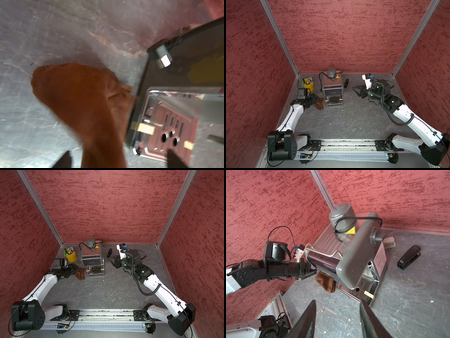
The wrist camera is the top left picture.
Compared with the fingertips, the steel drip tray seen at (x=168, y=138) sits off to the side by 9.7 cm to the right.
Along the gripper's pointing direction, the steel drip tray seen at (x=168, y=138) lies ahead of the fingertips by 10.7 cm.
